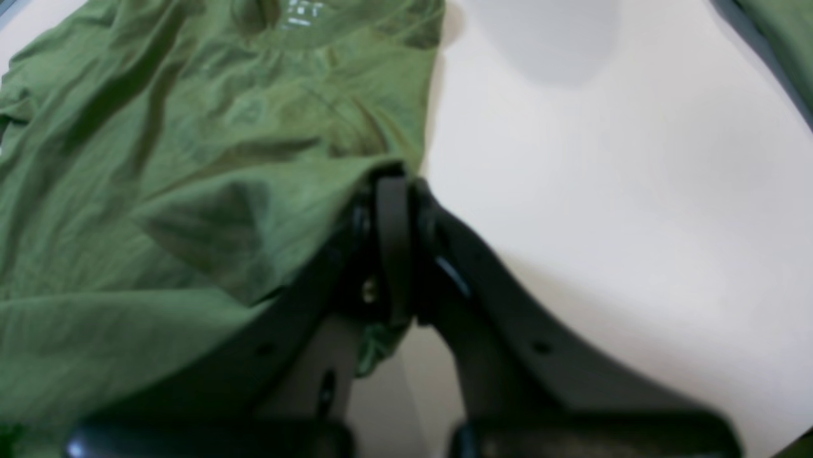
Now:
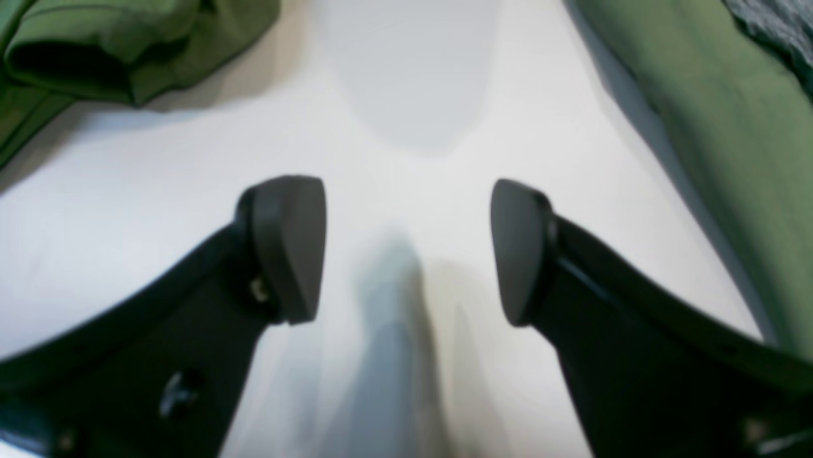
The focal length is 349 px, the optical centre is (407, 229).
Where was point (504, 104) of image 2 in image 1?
[620, 30]
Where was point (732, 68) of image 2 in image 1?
out of view
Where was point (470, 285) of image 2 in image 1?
[608, 169]
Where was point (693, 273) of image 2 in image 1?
[810, 145]
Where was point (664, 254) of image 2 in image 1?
[780, 132]
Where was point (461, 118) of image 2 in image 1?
[583, 46]
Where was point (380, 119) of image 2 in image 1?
[516, 56]
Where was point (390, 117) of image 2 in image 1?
[524, 54]
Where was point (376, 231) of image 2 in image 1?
[526, 137]
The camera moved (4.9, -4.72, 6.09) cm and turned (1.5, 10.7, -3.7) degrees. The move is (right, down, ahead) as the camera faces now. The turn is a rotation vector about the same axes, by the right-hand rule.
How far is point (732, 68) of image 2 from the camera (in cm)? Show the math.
In image 1: out of view, so can't triangulate
Estimated depth ≈ 19.3 cm
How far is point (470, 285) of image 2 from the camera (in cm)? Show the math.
In image 1: (608, 169)
Lens distortion: small
Without the rotation = (608, 169) rotated by (-1.5, -10.7, 3.7) degrees = (531, 193)
Shift in y = 193 - 285 = -92 px
Pixels from centre = 193 - 229 = -36 px
Depth = (focal length · move down - pixels from centre · move ahead) / shift = (349 · (-4.72) - (-36) · 6.09) / (-92) = (-1647.28 - (-219.24)) / (-92) = -1428.04 / (-92) = 15.5 cm
